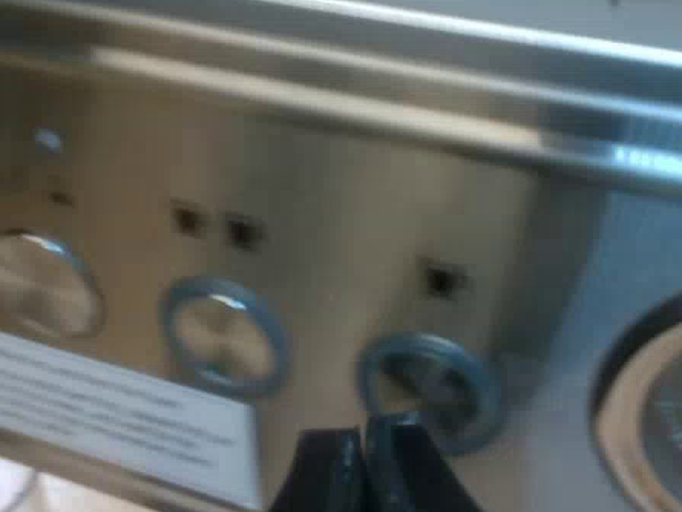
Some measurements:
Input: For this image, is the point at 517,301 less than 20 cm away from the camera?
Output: yes
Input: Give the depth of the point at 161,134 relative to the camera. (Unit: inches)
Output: About 4.5 in from the camera.
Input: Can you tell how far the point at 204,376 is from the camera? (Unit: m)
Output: About 0.138 m from the camera.
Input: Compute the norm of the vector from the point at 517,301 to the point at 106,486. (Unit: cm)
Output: About 9.2 cm apart.
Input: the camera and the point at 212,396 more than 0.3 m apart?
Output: no
